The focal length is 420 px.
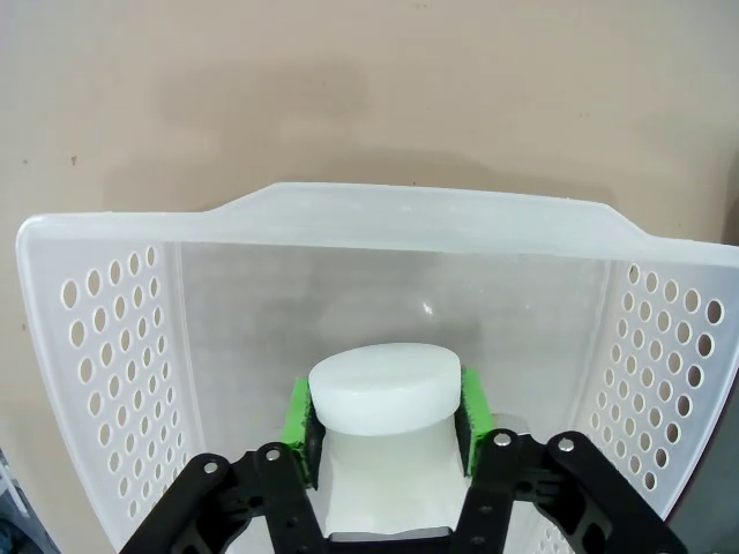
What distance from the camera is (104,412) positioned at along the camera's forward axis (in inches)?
4.37

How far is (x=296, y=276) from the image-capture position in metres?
0.160

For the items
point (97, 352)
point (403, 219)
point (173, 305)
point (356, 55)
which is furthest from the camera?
point (173, 305)

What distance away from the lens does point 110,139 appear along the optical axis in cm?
14.4

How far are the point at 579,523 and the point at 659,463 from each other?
72mm

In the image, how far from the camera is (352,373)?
0.130 m

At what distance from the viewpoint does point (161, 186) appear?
0.151m

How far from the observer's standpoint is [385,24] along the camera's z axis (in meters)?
0.135

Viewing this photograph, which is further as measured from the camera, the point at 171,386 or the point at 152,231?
the point at 171,386

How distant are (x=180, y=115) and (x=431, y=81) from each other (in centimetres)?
9.7

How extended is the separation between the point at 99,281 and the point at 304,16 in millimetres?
117

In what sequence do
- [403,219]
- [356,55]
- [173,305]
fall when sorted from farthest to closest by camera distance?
[173,305]
[356,55]
[403,219]

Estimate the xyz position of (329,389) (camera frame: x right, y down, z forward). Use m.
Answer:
(-0.012, 0.034, 0.128)

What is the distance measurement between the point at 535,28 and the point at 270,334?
0.540 ft

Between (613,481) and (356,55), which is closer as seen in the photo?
(613,481)

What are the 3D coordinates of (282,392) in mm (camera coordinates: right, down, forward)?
(-38, 48, 175)

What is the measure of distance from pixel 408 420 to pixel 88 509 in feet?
0.803

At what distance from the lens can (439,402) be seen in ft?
0.415

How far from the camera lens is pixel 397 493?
0.129 meters

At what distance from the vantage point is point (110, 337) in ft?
0.383

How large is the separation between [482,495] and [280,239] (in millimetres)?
72

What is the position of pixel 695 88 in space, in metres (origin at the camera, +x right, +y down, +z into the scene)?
(0.156, -0.093, 0.140)
